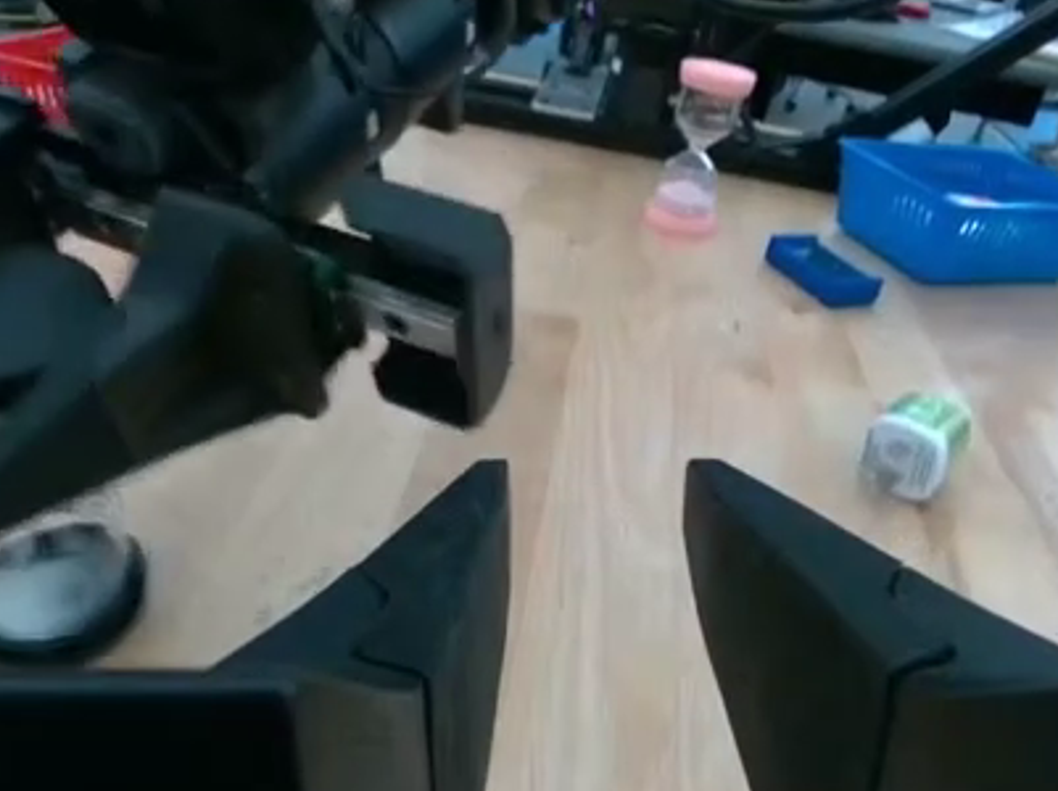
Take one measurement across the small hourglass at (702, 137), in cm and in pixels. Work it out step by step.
Actual size ~ 10.4 cm
Edges: (679, 237), (721, 62)
Size in the image = sqrt((721 - 679)**2 + (237 - 62)**2) = 180 px
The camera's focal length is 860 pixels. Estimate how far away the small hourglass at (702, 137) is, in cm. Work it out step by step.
Depth = focal length * actual size / size in the image = 860 * 10.4 / 180 = 49.7 cm
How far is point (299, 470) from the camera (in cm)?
28.8
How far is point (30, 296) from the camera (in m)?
0.169
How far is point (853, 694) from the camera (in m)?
0.064
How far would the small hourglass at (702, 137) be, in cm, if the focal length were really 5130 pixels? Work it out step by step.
Depth = focal length * actual size / size in the image = 5130 * 10.4 / 180 = 296.4 cm
